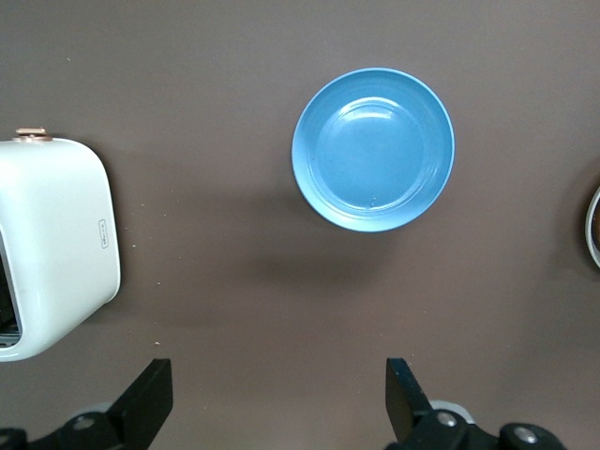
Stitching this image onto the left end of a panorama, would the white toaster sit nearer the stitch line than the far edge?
No.
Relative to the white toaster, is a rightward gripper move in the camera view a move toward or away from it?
Away from.
